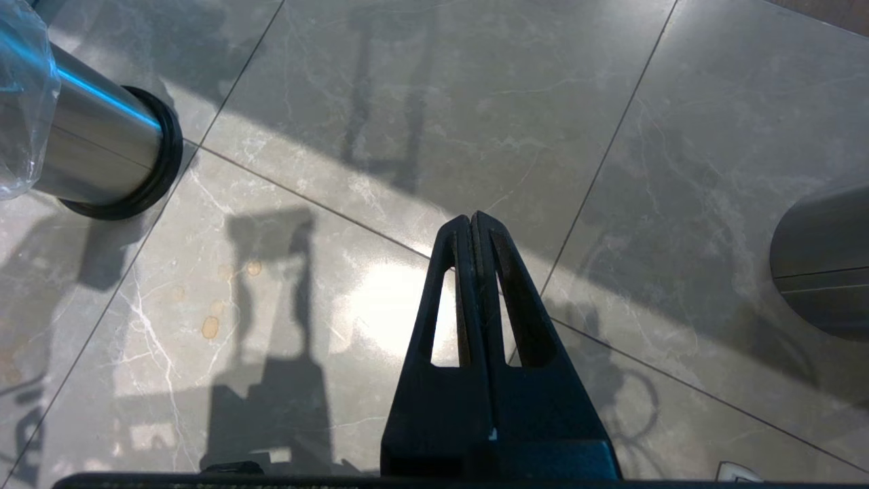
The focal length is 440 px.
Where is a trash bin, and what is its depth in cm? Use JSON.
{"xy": [819, 250], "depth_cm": 54.2}
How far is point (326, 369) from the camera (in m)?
0.637
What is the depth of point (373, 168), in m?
0.674
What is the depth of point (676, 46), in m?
0.665
